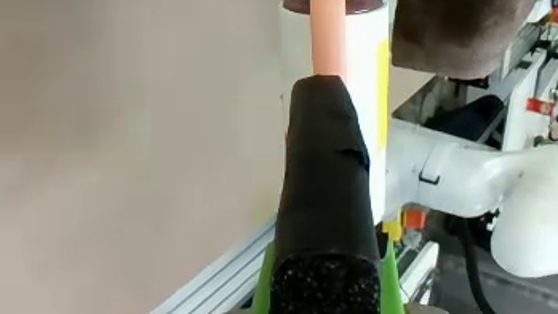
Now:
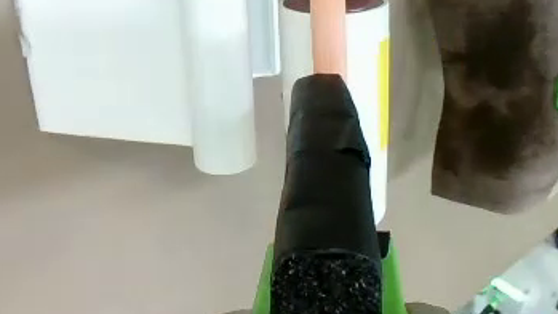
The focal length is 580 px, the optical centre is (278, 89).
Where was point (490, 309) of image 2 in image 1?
hidden
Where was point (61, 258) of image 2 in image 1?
out of view
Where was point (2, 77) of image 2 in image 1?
out of view
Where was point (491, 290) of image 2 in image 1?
hidden
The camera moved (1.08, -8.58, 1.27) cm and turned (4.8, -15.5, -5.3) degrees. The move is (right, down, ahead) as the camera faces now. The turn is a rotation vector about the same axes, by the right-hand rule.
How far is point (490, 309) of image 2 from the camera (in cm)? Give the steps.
Same point in image 1: hidden, so can't triangulate
Estimated depth ≈ 84.7 cm
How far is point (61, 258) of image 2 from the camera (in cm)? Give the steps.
Same point in image 1: out of view, so can't triangulate
Estimated depth ≈ 28.9 cm
